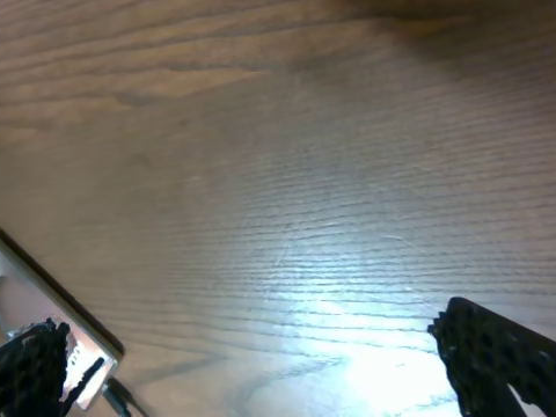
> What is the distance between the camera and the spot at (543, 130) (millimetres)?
186 millimetres.
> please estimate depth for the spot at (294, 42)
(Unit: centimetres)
20.6 centimetres.
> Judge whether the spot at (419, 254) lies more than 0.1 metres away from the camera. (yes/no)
Yes.
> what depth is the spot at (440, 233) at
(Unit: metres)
0.206 metres.
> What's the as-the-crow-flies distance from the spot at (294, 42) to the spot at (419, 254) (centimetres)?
13.3 centimetres.
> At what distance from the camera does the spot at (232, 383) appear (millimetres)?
262 millimetres.
